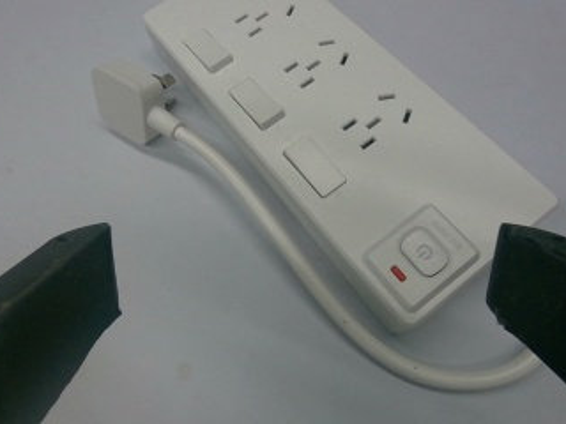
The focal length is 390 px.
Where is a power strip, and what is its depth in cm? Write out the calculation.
Location: (351, 133)
Edge pixels: (267, 180), (404, 66)
Size in the image = sqrt((404 - 267)^2 + (180 - 66)^2) = 178 px
True size ≈ 8.7 cm
Distance = focal length * true size / size in the image = 390 * 8.7 / 178 = 19.1 cm
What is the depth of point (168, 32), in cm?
21.0
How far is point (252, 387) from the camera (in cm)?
16.4
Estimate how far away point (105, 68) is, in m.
0.191
